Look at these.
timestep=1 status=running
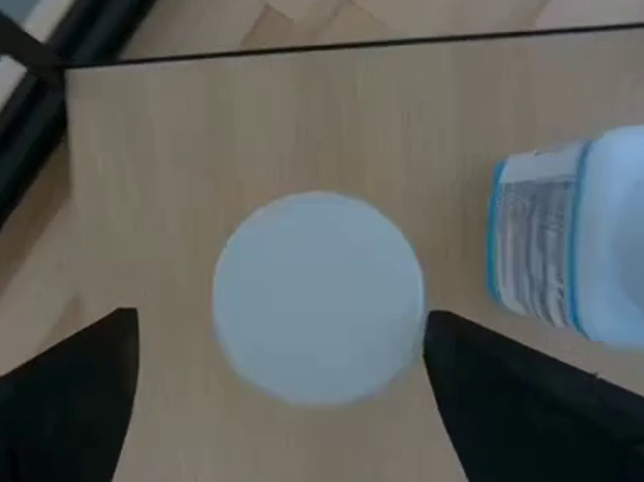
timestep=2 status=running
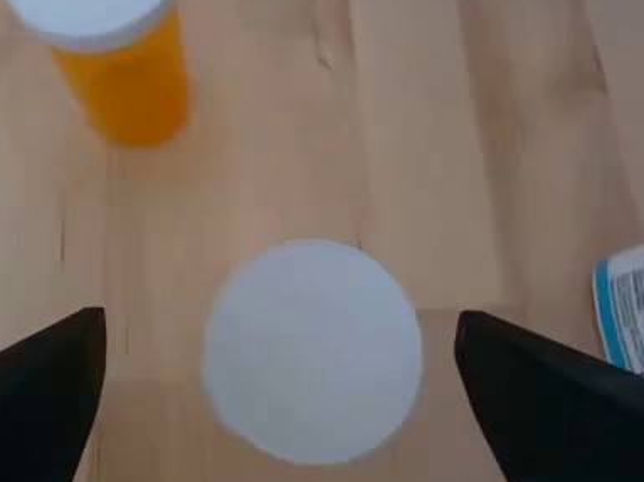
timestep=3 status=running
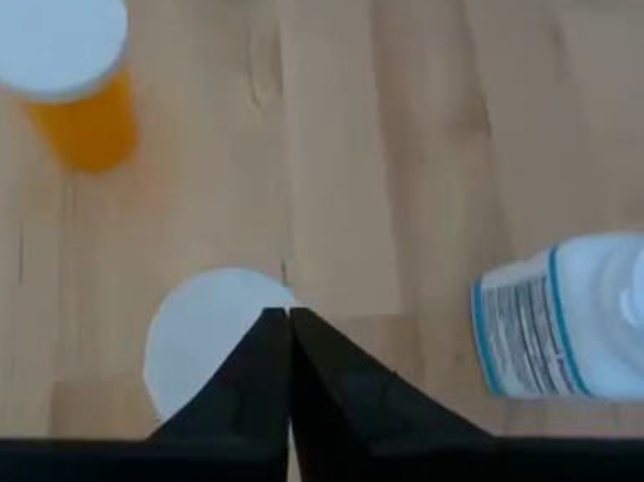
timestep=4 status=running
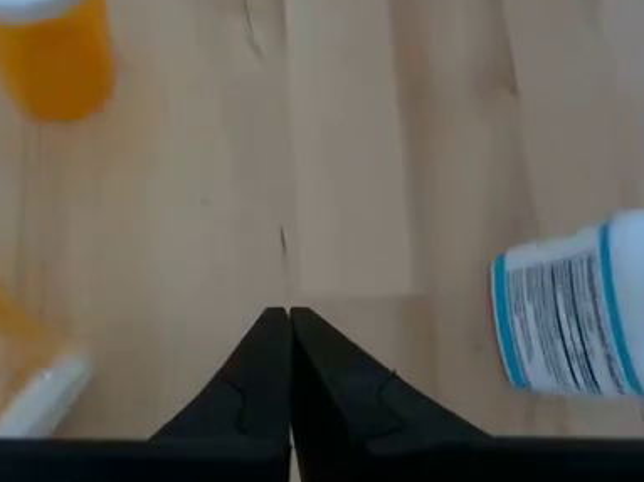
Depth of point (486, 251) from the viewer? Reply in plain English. Point (486, 251) lies at roughly 20.7 cm from the camera.
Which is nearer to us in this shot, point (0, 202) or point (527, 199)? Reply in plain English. Between point (0, 202) and point (527, 199), the one more in the foreground is point (0, 202).
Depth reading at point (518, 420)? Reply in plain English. Relative to the camera, point (518, 420) sits at a depth of 19.6 cm.
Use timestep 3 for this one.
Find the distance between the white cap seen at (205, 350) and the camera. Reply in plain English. The camera is separated from the white cap seen at (205, 350) by 13.5 cm.
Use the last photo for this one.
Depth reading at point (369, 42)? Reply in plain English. Point (369, 42) appears at a camera distance of 21.3 cm.
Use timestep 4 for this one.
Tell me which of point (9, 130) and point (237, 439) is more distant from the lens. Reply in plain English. Between point (9, 130) and point (237, 439), the greater distance from the camera belongs to point (9, 130).
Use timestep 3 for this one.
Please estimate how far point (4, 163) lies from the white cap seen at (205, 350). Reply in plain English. The estimated distance from the white cap seen at (205, 350) to point (4, 163) is 13.0 cm.
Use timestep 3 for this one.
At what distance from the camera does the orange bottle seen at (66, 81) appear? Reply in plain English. The estimated depth of the orange bottle seen at (66, 81) from the camera is 14.7 cm.
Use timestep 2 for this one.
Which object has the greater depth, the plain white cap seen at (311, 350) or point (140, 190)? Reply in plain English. Between the plain white cap seen at (311, 350) and point (140, 190), the object deeper in the scene is point (140, 190).
